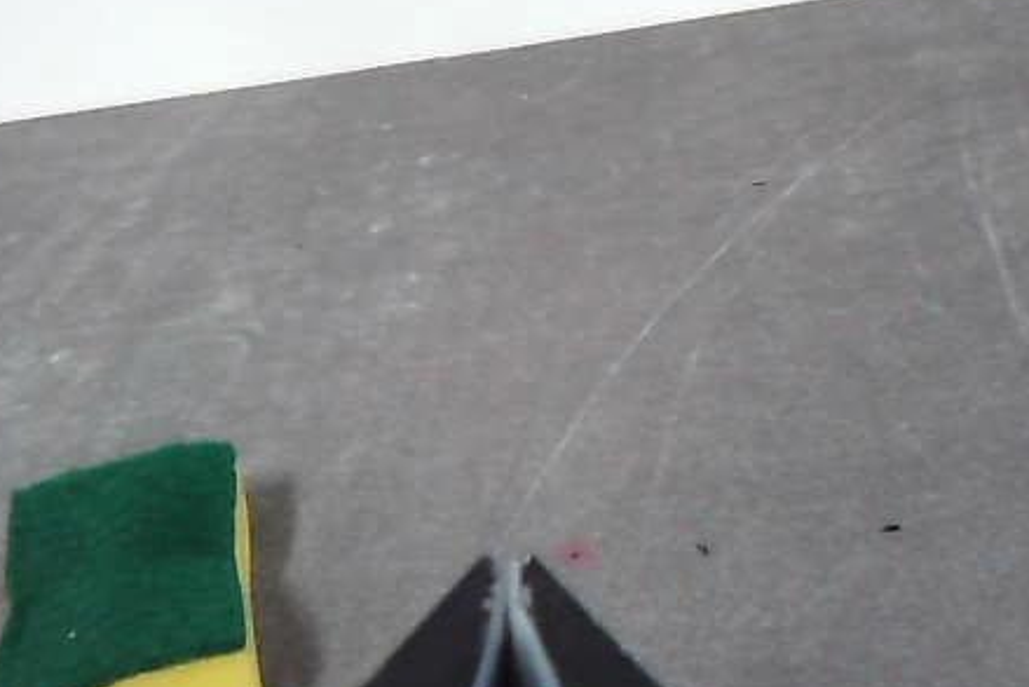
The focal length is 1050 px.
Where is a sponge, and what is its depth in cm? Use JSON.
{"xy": [123, 664], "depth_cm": 25.6}
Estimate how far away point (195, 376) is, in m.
0.435
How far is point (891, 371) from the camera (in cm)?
36.1
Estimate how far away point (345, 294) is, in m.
0.475
